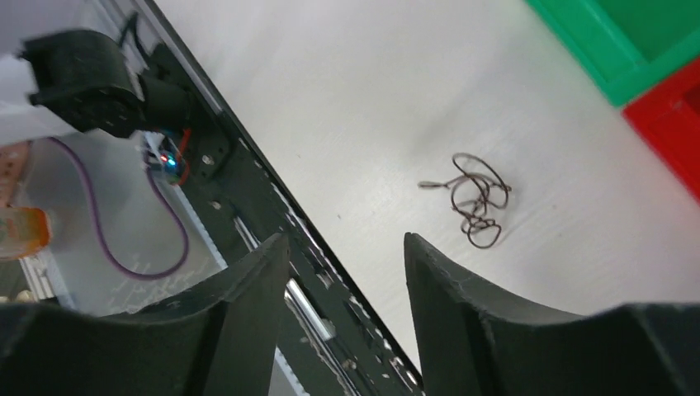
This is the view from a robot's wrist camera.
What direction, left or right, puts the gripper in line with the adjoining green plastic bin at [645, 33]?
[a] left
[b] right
b
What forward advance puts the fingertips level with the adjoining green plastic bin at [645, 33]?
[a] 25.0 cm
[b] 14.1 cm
b
